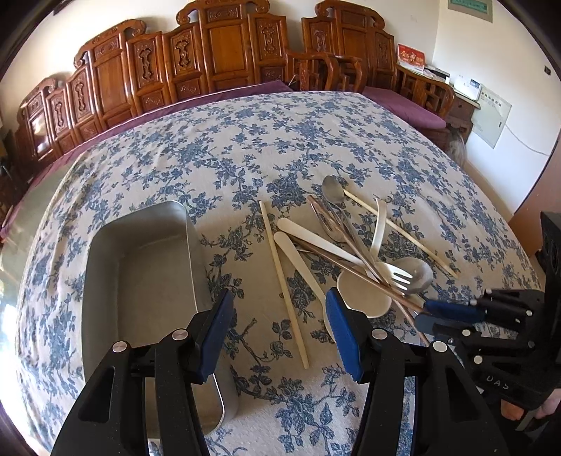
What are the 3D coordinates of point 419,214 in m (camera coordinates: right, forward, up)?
(0.196, 0.258, 0.034)

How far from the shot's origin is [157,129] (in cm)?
43.5

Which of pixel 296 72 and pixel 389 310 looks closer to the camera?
pixel 389 310

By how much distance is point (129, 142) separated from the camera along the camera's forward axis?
415mm

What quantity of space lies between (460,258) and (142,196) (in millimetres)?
473

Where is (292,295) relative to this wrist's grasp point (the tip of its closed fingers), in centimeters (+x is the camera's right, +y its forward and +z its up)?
(1.1, 6.6, -1.9)

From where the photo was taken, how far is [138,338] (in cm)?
16.3

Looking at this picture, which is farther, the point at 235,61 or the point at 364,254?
the point at 235,61

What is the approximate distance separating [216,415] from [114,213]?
1.025ft

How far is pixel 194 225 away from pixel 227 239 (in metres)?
0.05

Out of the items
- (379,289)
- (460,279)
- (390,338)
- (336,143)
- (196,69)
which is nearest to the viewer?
(390,338)

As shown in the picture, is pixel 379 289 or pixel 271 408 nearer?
pixel 271 408

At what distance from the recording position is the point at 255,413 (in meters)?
0.13

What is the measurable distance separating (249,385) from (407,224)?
0.846 feet

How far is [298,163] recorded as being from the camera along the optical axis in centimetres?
31.9

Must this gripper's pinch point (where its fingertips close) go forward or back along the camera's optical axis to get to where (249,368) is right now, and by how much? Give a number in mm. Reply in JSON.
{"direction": "forward", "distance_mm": 27}

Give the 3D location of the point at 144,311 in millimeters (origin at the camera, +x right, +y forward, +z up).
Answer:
(-140, 180, -75)

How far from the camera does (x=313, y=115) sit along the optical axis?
0.44 metres

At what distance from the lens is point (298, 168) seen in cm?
31.1

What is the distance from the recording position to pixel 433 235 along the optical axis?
0.24 m

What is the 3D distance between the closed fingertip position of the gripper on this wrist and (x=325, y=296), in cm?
8.0

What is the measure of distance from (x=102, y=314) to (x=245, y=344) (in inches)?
5.87

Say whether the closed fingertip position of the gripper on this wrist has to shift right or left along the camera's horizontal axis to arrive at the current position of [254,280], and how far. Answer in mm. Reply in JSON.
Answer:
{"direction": "left", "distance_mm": 25}

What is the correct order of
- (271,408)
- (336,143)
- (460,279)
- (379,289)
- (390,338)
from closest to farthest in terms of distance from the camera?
(390,338) < (271,408) < (379,289) < (460,279) < (336,143)

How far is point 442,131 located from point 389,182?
3.420 ft

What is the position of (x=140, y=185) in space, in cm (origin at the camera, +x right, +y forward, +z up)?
(-23.6, 29.9, 9.0)

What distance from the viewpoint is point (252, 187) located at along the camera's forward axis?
0.29 metres
